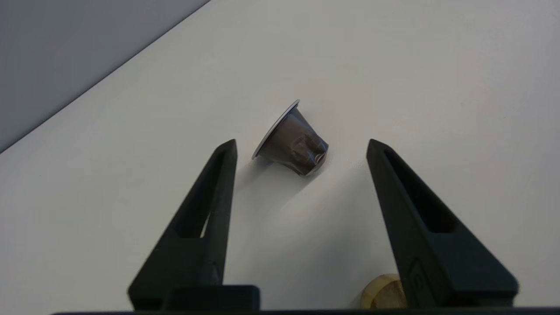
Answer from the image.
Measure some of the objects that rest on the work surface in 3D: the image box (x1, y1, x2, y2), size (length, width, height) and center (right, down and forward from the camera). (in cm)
brown coffee capsule: [252, 99, 329, 176], [3.0, 2.7, 3.1], [0.9, -0.3, 14.3] cm

